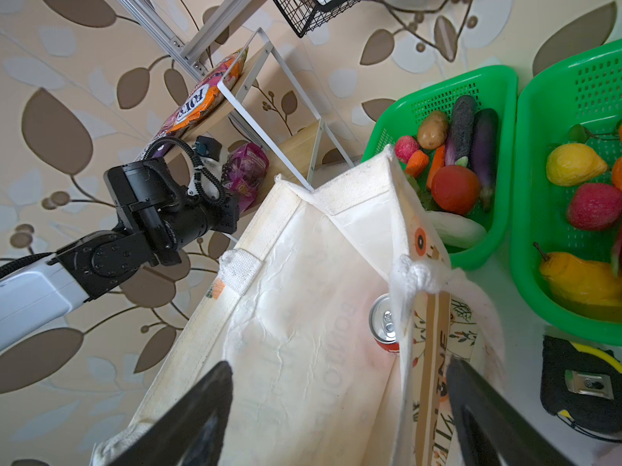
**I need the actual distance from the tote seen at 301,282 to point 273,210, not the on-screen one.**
7.8 centimetres.

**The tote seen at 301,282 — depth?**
28.5 centimetres.

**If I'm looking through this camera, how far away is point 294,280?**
28.1 centimetres.

